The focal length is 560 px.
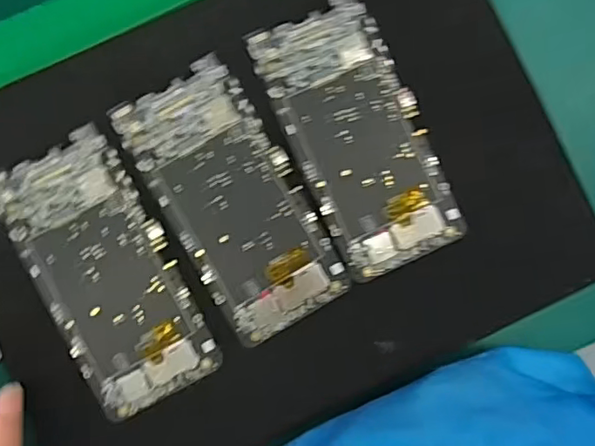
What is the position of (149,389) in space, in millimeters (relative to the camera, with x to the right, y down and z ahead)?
(-84, 94, 314)

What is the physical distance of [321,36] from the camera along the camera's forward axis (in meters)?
0.33

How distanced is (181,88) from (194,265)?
102mm

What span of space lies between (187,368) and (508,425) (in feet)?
0.55

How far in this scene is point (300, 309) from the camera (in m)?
0.32

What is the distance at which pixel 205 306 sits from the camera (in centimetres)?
31.9

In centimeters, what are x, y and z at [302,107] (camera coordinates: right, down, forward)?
(0.3, -6.7, 32.4)

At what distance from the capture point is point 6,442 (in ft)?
0.91

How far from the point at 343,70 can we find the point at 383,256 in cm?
11.1

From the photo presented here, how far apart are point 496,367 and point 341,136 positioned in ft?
0.50

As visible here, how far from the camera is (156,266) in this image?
1.039 ft

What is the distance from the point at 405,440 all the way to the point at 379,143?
162 mm

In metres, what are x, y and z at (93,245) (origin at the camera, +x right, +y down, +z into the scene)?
(-0.116, 0.013, 0.315)

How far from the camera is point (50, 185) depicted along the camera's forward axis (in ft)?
1.02

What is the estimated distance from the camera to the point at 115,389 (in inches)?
12.30

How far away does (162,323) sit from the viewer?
1.038 feet

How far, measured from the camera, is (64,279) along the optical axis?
31.2 cm

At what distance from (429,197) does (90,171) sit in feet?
0.64
